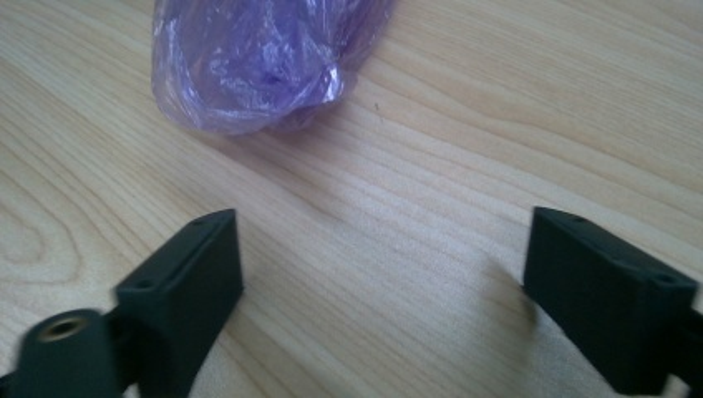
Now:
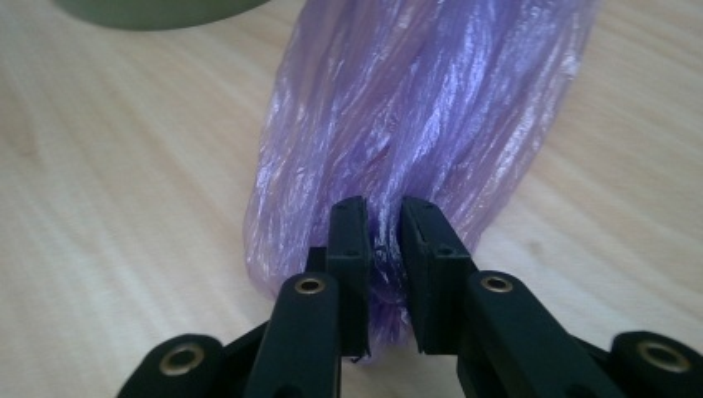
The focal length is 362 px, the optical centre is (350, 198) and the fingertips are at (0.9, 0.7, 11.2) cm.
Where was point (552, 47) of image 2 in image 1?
out of view
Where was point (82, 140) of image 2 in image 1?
out of view
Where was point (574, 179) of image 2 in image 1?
[407, 57]
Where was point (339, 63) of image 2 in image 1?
out of view
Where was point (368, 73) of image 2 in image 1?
out of view
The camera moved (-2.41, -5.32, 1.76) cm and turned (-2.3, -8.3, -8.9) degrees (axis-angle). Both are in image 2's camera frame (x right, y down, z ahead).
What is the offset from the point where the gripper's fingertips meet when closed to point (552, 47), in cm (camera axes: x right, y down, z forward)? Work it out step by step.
Match in image 1: out of view, so can't triangulate
Estimated depth ≈ 14.1 cm
Right of the camera ≈ 8.0 cm
Down from the camera ≈ -6.0 cm
From the fingertips = (right, down, depth) - fingertips = (8.0, -6.0, 14.1) - (0.9, 0.7, 11.2) = (7.1, -6.7, 2.9) cm
Between the fingers? no
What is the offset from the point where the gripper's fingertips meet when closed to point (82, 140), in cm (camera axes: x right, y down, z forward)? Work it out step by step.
Match in image 1: out of view, so can't triangulate
Estimated depth ≈ 14.1 cm
Right of the camera ≈ -10.6 cm
Down from the camera ≈ -2.3 cm
From the fingertips = (right, down, depth) - fingertips = (-10.6, -2.3, 14.1) - (0.9, 0.7, 11.2) = (-11.5, -3.0, 2.9) cm
Between the fingers? no
